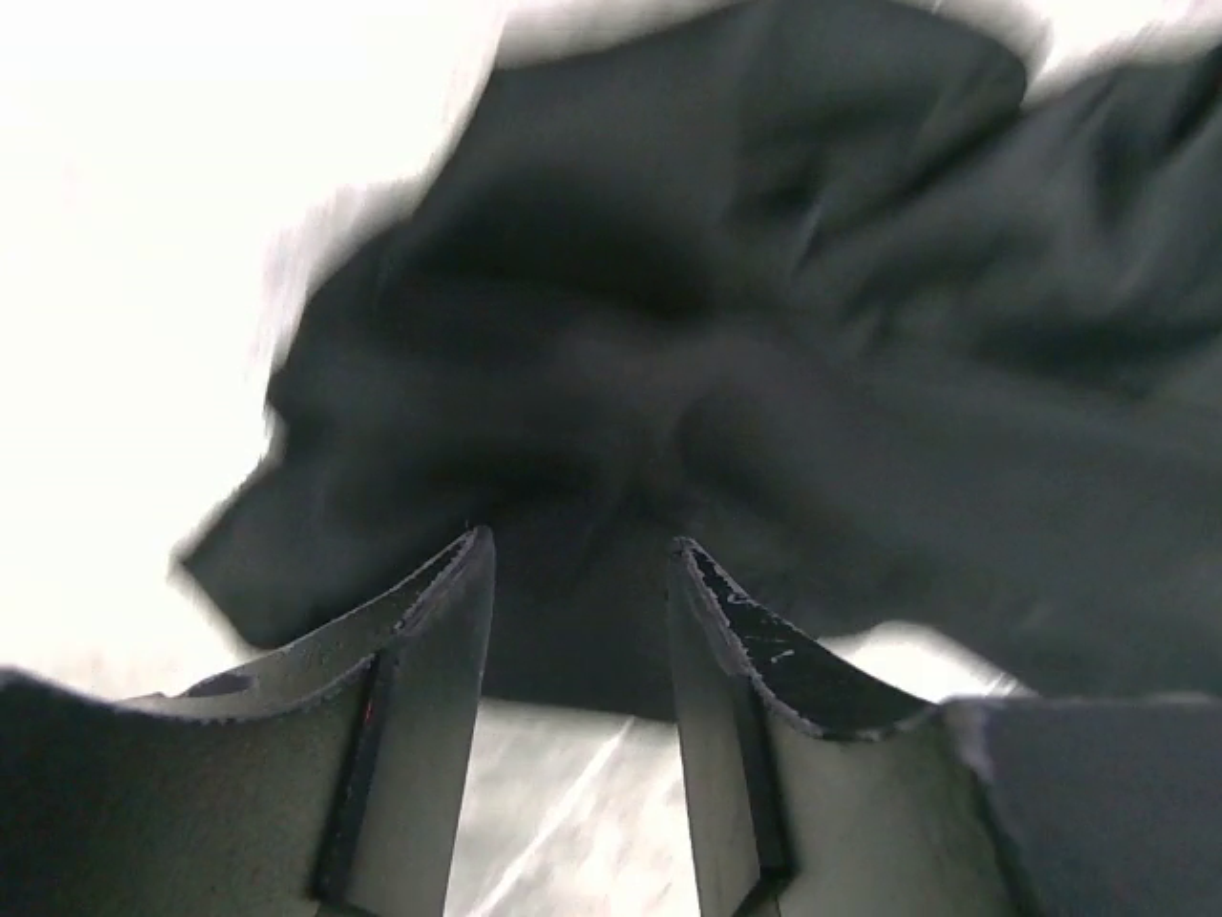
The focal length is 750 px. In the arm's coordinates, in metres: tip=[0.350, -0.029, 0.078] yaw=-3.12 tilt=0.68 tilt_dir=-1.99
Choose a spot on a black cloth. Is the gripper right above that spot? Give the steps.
Black cloth: at (757, 281)
Going straight down, the gripper lands at: (526, 482)
Gap right in the image ≈ 0.063 m
Gap up in the image ≈ 0.051 m
Image right, in the arm's axes = (cos(yaw), sin(yaw)) = (cos(-3.12), sin(-3.12)) = (-1.000, -0.022)
Image up, in the arm's axes = (-sin(yaw), cos(yaw)) = (0.022, -1.000)
Move = gap right × image right + gap up × image up = 0.063 × (-1.000, -0.022) + 0.051 × (0.022, -1.000) = (-0.062, -0.052) m
Goal = tip + move = (0.350, -0.029) + (-0.062, -0.052) = (0.288, -0.081) m
Distance to move = √((-0.062)² + (-0.052)²) = 0.081 m
Lined up (within 0.02 m)? 0.081 ≥ 0.02, so no
